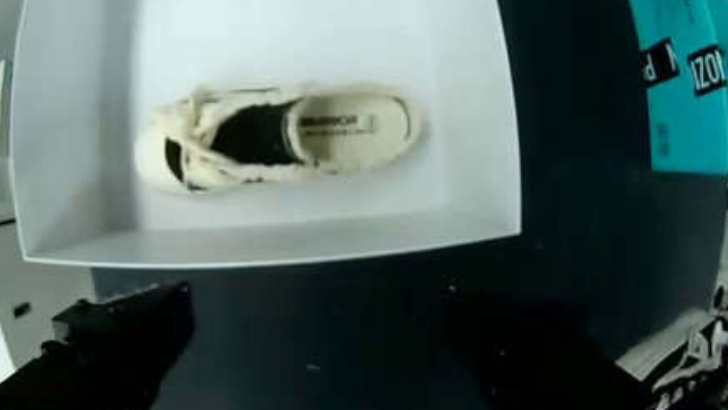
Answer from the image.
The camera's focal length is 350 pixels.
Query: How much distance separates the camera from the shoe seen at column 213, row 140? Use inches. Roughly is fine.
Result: 11in
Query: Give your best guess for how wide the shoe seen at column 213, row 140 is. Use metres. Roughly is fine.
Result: 0.07m
